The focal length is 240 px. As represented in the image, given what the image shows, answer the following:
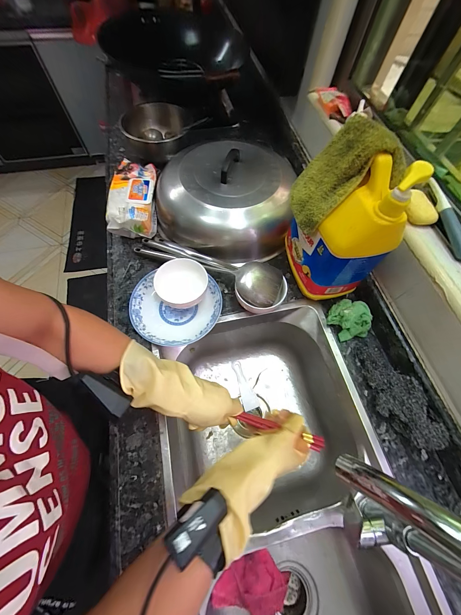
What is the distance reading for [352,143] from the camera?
0.373 meters

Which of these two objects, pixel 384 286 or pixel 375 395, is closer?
pixel 375 395

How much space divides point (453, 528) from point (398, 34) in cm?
94.6

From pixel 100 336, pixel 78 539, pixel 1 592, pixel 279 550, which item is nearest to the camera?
pixel 1 592

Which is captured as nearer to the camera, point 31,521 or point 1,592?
point 1,592

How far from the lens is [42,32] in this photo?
1124mm

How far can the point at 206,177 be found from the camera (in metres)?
0.596

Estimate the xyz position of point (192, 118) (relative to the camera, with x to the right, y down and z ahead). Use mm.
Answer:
(-121, -607, 770)

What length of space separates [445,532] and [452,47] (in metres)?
0.746

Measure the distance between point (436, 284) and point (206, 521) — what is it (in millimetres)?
483

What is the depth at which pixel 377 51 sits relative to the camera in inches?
24.54

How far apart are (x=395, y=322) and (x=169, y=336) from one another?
1.534ft

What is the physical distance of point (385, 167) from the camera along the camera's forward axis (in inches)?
13.72

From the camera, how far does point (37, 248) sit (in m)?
1.562

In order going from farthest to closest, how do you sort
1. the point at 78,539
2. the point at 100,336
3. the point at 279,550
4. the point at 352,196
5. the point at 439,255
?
the point at 279,550, the point at 78,539, the point at 439,255, the point at 352,196, the point at 100,336

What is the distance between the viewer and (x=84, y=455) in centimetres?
36.1

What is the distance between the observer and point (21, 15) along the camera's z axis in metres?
1.126

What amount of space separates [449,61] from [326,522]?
0.900 m

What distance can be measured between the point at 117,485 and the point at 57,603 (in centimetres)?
14.2

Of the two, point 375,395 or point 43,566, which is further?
point 375,395

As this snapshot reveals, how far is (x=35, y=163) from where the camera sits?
68.23 inches

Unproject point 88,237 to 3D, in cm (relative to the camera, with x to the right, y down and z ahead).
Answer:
(-92.8, -46.1, 156.7)

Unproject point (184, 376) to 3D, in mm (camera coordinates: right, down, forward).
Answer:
(-70, 104, 362)
